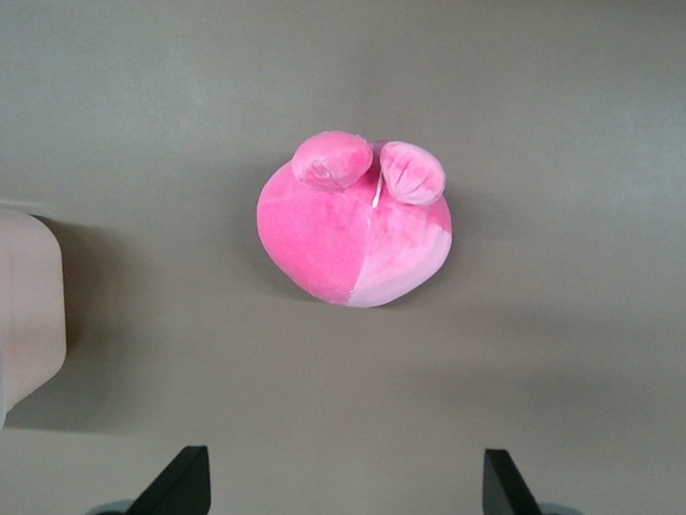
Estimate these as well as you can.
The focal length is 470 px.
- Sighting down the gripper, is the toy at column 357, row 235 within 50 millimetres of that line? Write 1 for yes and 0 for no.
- 0
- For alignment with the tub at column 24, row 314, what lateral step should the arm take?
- 324 millimetres to the left
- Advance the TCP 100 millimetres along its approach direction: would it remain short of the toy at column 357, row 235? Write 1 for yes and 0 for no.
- 1
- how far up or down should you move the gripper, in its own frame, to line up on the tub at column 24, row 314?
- 6 millimetres up
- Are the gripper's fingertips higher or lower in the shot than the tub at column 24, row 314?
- lower
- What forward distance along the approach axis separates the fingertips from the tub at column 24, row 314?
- 278 millimetres
